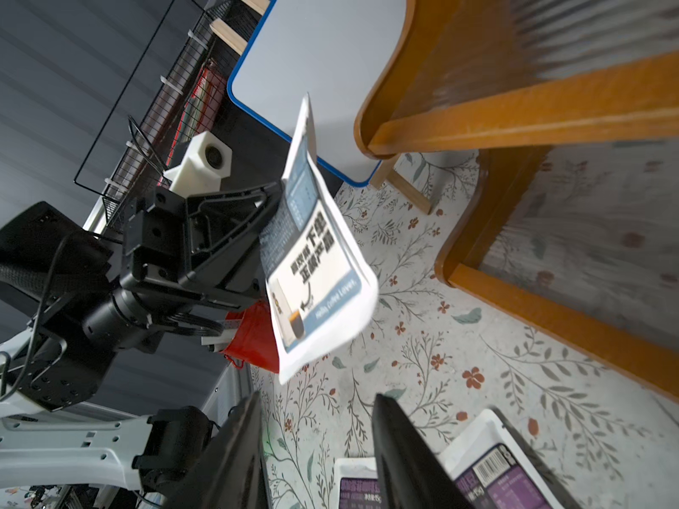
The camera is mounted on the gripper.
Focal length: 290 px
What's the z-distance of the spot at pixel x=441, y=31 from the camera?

20.7 cm

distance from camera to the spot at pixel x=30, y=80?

44.2 cm

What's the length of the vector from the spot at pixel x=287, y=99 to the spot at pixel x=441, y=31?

19.1 cm

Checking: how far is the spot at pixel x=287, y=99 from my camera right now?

33.9 cm

